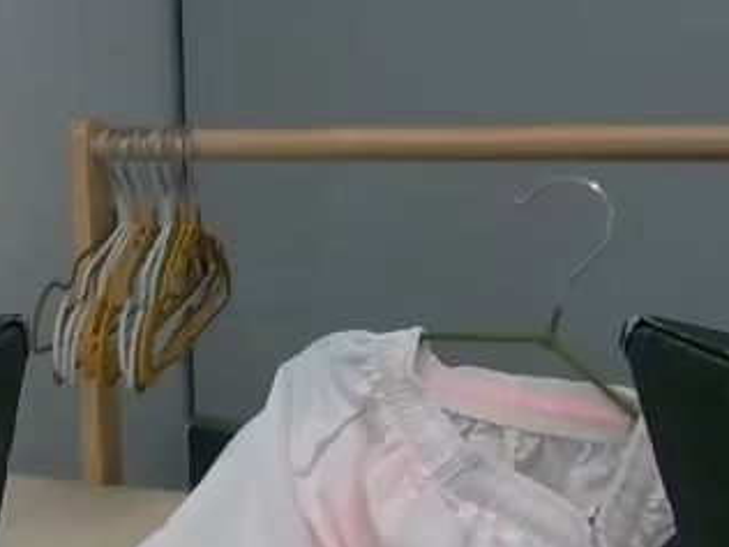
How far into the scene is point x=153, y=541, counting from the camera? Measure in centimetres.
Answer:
42.4
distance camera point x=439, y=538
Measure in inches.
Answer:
16.5
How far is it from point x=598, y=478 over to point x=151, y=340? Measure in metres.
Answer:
0.361
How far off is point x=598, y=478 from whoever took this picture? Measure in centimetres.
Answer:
44.5
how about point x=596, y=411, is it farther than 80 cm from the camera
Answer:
no
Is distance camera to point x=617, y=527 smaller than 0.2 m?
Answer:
no
